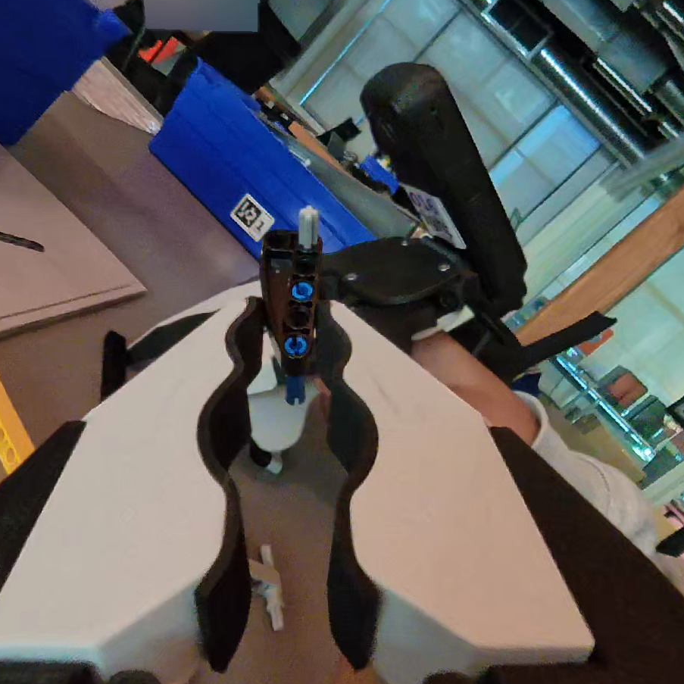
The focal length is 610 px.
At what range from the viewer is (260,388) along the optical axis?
10.14 inches

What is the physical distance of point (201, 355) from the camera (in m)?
0.109

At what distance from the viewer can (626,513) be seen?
1.202 ft

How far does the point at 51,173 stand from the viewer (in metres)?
0.390

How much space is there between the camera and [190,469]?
0.276 feet

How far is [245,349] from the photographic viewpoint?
11.2 centimetres

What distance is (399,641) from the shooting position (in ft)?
0.227

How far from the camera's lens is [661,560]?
16.88 inches

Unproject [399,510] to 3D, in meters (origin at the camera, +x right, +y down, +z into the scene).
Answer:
(0.007, 0.023, 0.080)

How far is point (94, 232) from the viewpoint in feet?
1.220
